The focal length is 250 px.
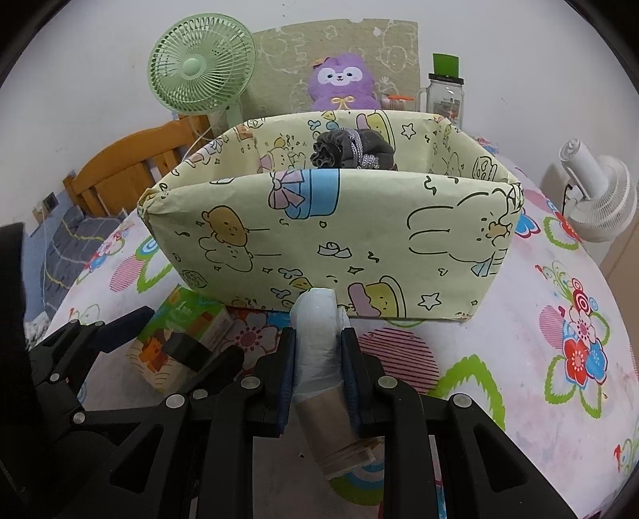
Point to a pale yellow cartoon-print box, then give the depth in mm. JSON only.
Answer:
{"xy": [332, 244], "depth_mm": 106}

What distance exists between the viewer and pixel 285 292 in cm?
13.9

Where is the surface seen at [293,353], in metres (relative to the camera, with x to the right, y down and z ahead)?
(-0.010, 0.034, 0.101)

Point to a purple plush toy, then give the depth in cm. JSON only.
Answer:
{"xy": [344, 84], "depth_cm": 37.5}

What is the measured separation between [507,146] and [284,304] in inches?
28.63

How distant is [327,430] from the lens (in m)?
0.084

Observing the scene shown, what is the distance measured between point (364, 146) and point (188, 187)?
117mm

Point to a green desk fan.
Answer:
[202, 66]

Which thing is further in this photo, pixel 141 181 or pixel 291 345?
pixel 141 181

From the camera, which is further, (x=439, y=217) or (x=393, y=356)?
(x=393, y=356)

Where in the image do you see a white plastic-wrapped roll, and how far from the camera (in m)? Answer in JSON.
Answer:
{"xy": [320, 339], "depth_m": 0.112}

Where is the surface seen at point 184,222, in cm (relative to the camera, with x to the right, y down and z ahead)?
(-6.5, -2.5, 10.7)

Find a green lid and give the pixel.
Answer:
[446,65]

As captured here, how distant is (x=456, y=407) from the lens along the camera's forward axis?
0.061 metres

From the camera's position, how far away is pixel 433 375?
0.404ft

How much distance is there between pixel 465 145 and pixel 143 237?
1.214 ft

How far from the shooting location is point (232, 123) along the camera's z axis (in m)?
0.446

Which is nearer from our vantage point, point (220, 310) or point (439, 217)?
point (439, 217)

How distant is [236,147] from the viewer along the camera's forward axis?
19.7cm

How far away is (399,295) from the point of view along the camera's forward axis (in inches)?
5.01

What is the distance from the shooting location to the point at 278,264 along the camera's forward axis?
0.397ft

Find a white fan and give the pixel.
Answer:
(599, 200)

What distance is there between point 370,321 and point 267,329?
0.225 ft
